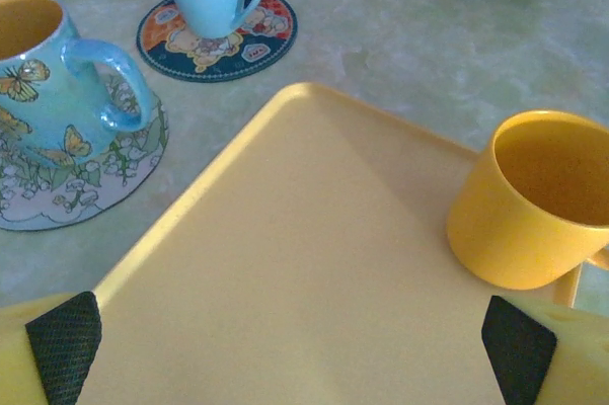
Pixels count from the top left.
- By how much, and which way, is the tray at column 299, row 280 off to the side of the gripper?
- 0.6 centimetres to the right.
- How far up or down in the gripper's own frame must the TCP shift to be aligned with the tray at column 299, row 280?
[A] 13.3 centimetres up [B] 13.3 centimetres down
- B
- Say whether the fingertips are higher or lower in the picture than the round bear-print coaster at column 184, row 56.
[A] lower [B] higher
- A
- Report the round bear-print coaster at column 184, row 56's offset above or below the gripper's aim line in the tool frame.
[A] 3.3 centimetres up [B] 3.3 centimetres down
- B
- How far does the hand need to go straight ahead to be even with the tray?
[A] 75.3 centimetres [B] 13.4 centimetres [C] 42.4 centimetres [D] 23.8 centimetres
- B
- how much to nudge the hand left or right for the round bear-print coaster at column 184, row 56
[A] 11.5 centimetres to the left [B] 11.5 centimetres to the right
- A
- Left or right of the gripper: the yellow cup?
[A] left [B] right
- B
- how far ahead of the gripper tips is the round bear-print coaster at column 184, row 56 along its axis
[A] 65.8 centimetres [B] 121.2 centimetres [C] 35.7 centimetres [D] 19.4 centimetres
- C
